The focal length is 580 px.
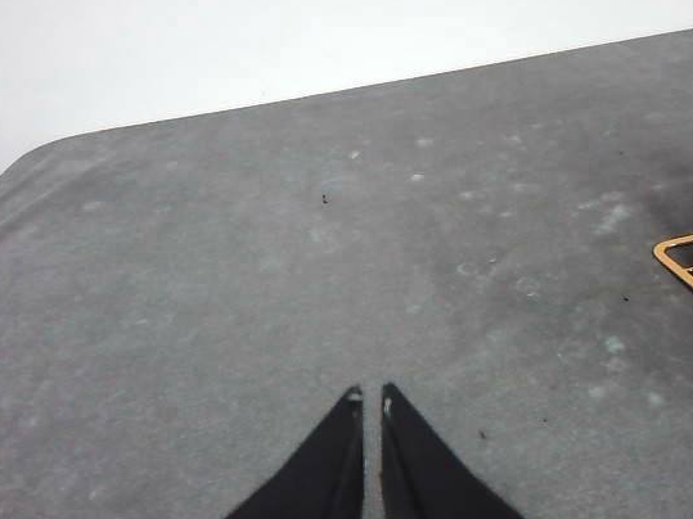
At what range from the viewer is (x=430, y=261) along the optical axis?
14.78 inches

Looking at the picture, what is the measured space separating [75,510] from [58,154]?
0.520 metres

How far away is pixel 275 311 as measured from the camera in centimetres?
36.0

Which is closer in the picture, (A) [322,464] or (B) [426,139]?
(A) [322,464]

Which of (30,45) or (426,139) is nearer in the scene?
(426,139)

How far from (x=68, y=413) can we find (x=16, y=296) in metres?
0.151

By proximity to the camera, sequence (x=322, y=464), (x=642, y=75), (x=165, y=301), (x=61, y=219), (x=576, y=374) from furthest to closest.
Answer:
(x=642, y=75) → (x=61, y=219) → (x=165, y=301) → (x=576, y=374) → (x=322, y=464)

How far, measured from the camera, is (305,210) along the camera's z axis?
1.525 feet

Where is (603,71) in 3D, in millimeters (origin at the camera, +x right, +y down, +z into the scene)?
(272, -200, 611)

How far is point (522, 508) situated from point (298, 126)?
19.12 inches

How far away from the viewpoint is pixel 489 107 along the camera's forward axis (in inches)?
22.85

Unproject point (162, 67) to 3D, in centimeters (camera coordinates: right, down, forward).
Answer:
(-21.1, -22.1, 68.6)

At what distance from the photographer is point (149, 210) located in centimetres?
51.4

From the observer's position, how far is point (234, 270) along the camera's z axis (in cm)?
40.7

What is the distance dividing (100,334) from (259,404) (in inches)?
5.26

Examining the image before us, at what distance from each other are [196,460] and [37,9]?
58.5 centimetres

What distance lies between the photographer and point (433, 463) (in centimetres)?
8.9

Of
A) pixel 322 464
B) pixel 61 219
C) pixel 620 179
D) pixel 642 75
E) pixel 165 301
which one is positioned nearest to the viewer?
pixel 322 464

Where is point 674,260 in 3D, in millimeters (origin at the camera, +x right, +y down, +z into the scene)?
(190, 0, 332)

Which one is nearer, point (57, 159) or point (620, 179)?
point (620, 179)

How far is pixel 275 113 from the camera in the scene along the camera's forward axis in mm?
678

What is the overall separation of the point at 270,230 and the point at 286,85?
316mm

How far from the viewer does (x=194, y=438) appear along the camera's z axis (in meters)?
0.286
